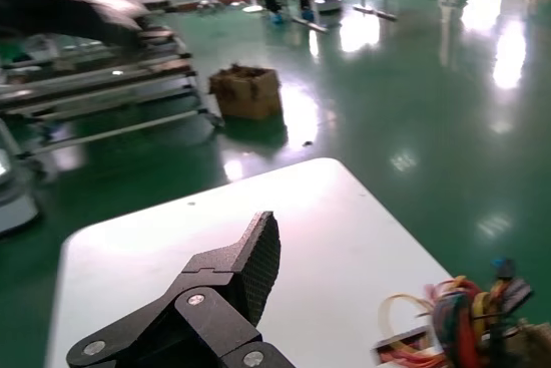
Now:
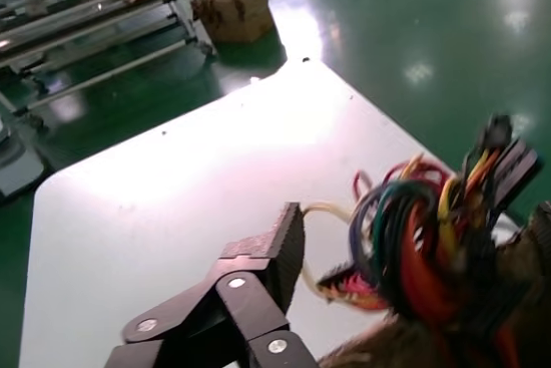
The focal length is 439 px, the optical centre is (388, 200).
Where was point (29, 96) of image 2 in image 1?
[32, 141]
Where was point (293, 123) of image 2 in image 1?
[307, 211]
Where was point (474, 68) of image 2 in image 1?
[460, 170]
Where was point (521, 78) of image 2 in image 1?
[501, 185]
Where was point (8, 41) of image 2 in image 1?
[31, 91]
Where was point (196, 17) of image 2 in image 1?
[212, 91]
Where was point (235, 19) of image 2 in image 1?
[248, 98]
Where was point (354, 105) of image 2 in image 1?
[362, 202]
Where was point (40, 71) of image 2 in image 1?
[49, 119]
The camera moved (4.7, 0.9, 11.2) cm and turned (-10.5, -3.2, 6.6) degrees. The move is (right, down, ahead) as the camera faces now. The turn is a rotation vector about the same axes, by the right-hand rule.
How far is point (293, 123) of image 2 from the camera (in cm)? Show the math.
In image 1: (307, 211)
Lens distortion: small
Without the rotation = (307, 211) rotated by (10.5, 3.2, -6.6) degrees = (329, 138)
Parallax in x = 329 - 293 = 36 px
Pixels from centre = 329 - 388 = -59 px
Depth = (focal length × move right - pixels from centre × move ahead) / parallax = (439 × 4.7 - (-59) × 11.2) / 36 = (2063.3 - (-660.8)) / 36 = 2724.1 / 36 = 75.7 cm
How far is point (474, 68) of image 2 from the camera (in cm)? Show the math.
In image 1: (460, 170)
Lens distortion: small
Without the rotation = (460, 170) rotated by (10.5, 3.2, -6.6) degrees = (479, 77)
Parallax in y = 77 - 68 = 9 px, too small to triangulate
Estimated depth ≈ 194.4 cm
